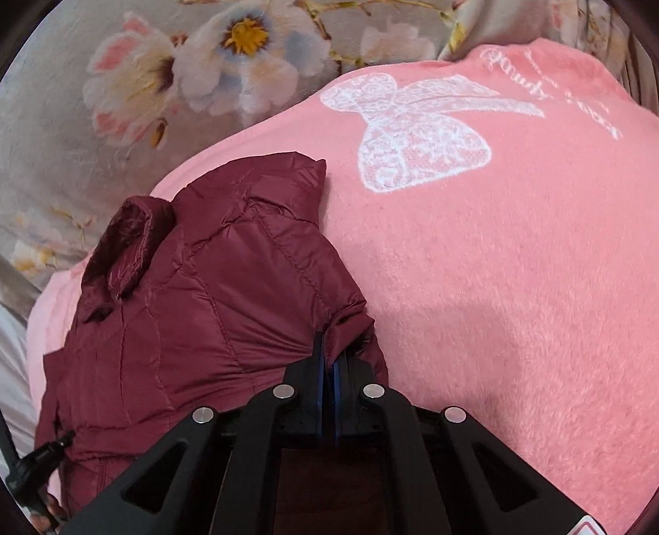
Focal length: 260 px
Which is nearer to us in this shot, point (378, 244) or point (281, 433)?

point (281, 433)

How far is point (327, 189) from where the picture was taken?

195 mm

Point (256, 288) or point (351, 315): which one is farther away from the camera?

point (256, 288)

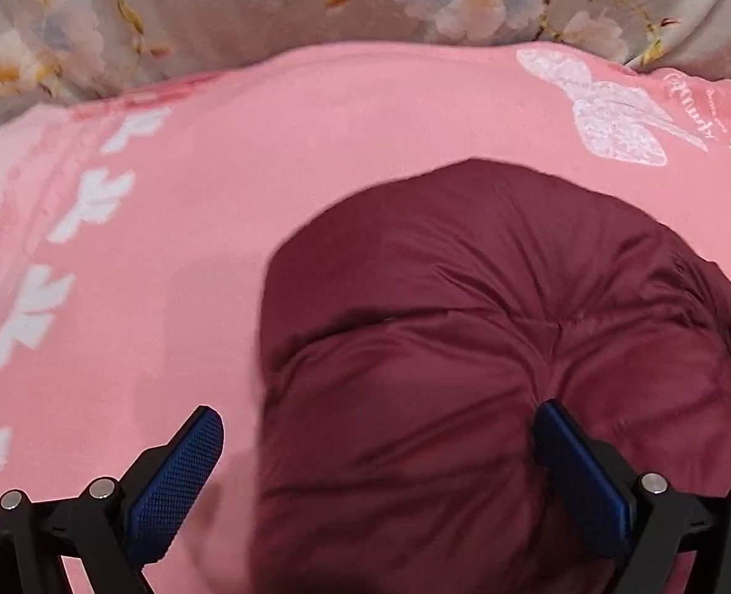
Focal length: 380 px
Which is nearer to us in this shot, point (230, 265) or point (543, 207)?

point (543, 207)

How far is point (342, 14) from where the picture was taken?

410 mm

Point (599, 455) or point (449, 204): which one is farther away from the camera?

point (449, 204)

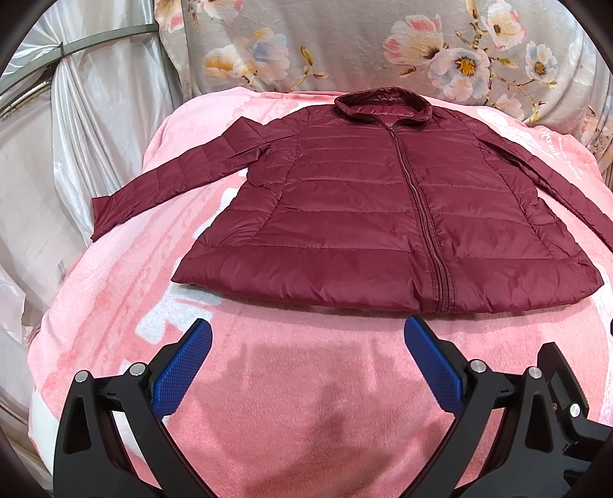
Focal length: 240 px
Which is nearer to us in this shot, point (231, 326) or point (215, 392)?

point (215, 392)

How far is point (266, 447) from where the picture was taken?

127 mm

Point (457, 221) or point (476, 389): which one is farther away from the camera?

point (457, 221)

